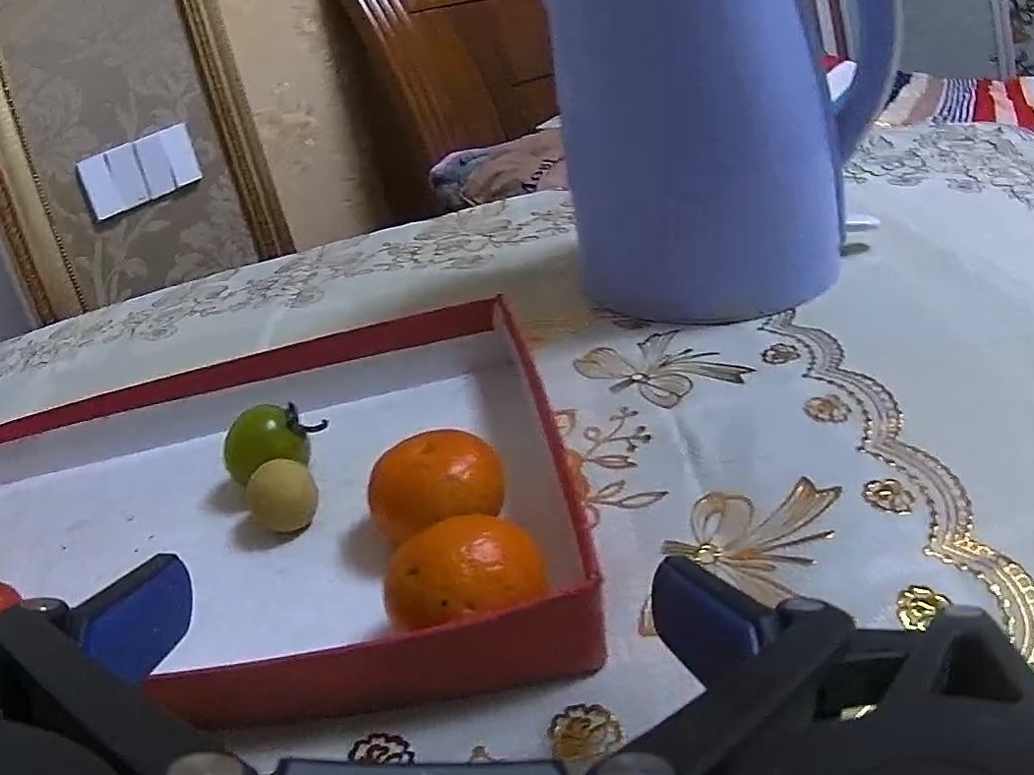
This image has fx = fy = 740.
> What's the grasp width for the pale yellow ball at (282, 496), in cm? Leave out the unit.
2.9
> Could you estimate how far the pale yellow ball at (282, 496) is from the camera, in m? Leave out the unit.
0.263
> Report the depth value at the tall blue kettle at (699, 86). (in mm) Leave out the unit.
299
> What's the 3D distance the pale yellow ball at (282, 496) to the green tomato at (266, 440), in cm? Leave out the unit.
3.1
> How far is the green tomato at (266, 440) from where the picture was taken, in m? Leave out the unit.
0.285
